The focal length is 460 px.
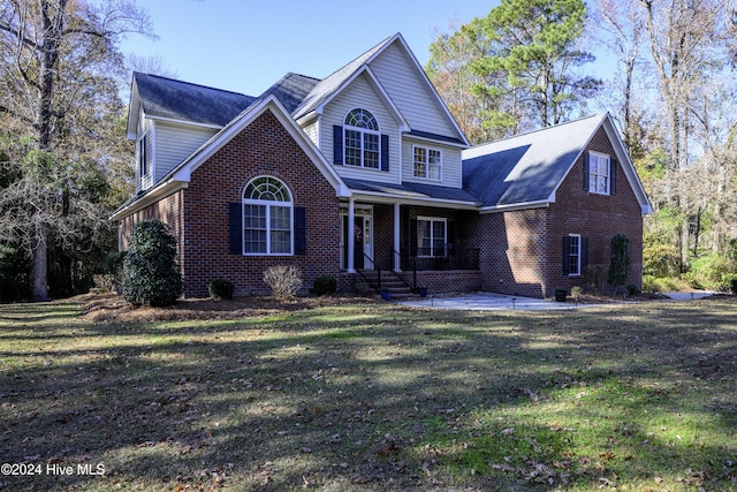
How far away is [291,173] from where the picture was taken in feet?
43.3

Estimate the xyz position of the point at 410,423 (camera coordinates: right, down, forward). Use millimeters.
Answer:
(387, 1632, 4230)

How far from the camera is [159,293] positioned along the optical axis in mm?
10016

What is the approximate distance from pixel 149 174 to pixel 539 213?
44.0ft

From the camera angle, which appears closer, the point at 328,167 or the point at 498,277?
the point at 328,167

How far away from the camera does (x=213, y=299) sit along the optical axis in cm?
1157

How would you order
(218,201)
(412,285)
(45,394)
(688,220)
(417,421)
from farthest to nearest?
1. (688,220)
2. (412,285)
3. (218,201)
4. (45,394)
5. (417,421)

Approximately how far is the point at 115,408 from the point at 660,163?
34.3 metres

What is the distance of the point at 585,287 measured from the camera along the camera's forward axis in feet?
55.2

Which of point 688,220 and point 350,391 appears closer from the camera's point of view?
point 350,391

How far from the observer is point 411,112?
18375mm

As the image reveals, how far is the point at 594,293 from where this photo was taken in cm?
1680

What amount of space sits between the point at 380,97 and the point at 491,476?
15.1 meters

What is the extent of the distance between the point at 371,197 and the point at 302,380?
10239 millimetres

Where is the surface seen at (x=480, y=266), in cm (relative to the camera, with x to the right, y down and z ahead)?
(440, 81, 1800)

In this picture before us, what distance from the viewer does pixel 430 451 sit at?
3.69 m

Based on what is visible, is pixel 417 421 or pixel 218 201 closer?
pixel 417 421

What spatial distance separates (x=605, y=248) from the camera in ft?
58.2

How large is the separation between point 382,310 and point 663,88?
2372 cm

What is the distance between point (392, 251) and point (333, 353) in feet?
33.8

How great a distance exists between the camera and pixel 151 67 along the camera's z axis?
31.4 m

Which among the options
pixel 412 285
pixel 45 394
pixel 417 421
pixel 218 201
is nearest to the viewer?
pixel 417 421

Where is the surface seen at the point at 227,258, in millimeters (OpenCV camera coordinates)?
(-3739, 336, 12188)
